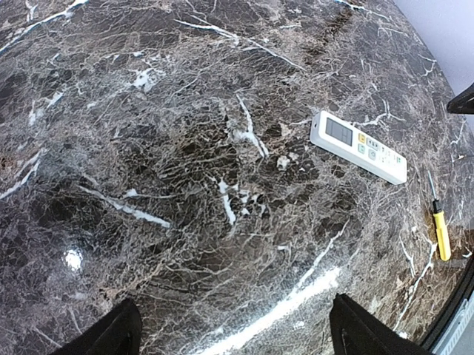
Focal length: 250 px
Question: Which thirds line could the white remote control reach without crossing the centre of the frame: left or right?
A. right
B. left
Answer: A

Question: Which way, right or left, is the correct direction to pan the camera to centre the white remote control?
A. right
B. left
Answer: A

